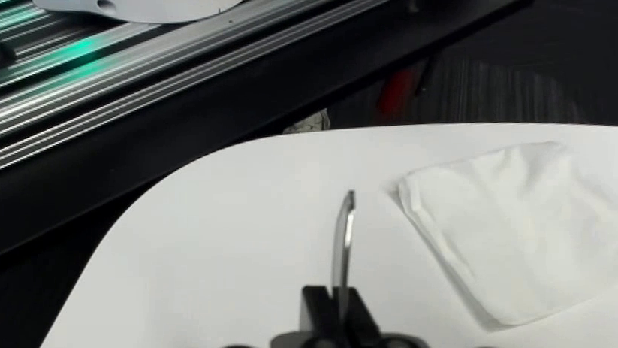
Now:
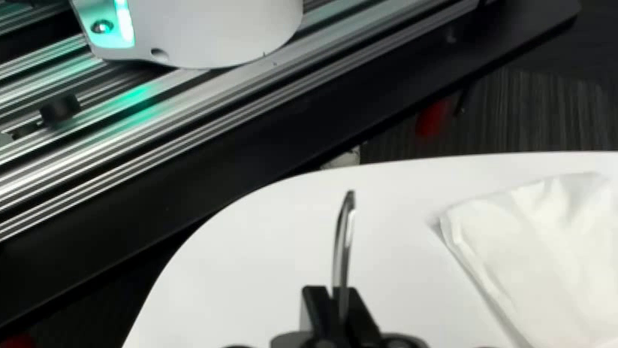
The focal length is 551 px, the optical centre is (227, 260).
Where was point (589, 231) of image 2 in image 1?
[548, 200]
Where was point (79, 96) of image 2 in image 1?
[17, 49]
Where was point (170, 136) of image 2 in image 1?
[117, 93]
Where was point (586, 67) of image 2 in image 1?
[542, 60]
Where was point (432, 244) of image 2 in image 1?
[390, 212]
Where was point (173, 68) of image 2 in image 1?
[122, 21]
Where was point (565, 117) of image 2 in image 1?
[521, 108]
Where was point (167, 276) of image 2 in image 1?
[110, 243]
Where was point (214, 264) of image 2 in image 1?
[162, 229]
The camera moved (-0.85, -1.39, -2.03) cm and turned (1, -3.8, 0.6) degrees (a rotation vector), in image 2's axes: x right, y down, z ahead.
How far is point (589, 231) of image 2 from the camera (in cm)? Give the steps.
Match in image 1: (548, 200)
Lens distortion: small
Corrected for the turn = (548, 200) rotated by (-1, 3.8, -0.6) degrees = (598, 204)
Disparity in y = 204 - 231 = -27 px
Pixels from centre = 204 - 260 = -56 px
Depth = (focal length * move down - pixels from centre * move ahead) / disparity = (551 * (-1.39) - (-56) * (-2.03)) / (-27) = (-765.89 - 113.68) / (-27) = -879.57 / (-27) = 32.6 cm
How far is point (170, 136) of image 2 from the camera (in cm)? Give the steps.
Match in image 1: (117, 93)
Lens distortion: small
Corrected for the turn = (117, 93) rotated by (-1, 3.8, -0.6) degrees = (153, 106)
Disparity in y = 106 - 136 = -30 px
Pixels from centre = 106 - 260 = -154 px
Depth = (focal length * move down - pixels from centre * move ahead) / disparity = (551 * (-1.39) - (-154) * (-2.03)) / (-30) = (-765.89 - 312.62) / (-30) = -1078.51 / (-30) = 36.0 cm
